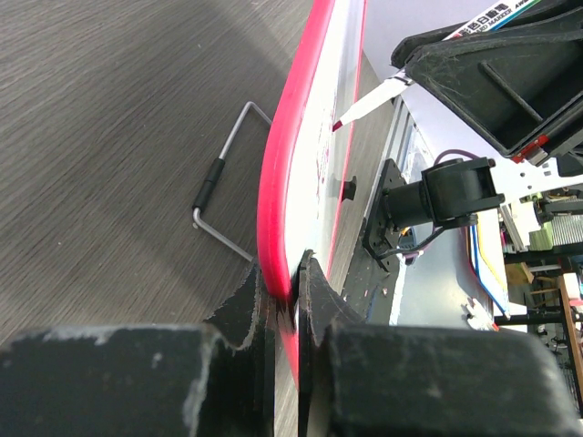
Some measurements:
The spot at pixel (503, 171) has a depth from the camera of 18 inches.
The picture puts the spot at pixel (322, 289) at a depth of 4 inches.
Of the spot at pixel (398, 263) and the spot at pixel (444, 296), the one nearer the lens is the spot at pixel (398, 263).
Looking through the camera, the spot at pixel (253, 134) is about 14 inches away.
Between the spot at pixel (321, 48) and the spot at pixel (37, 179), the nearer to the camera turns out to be the spot at pixel (321, 48).
